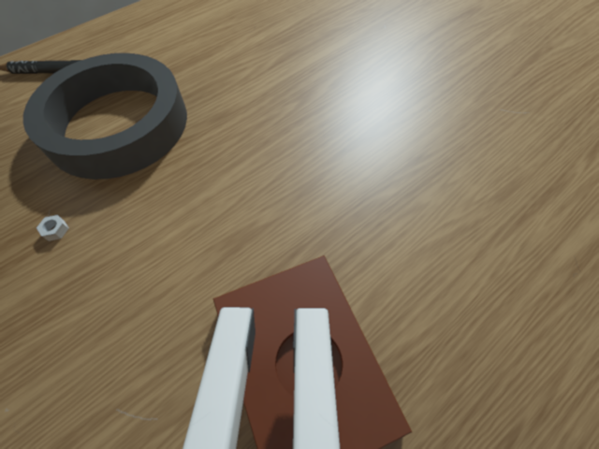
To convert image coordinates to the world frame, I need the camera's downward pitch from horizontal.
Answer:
60 degrees.
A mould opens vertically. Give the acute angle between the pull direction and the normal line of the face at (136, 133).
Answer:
1 degree.
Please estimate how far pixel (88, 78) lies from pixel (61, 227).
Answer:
12 cm.
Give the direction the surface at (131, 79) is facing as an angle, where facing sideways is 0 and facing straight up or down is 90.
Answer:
0 degrees.
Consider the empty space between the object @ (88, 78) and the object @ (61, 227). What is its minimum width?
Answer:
3 cm.
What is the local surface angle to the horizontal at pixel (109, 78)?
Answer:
90 degrees.
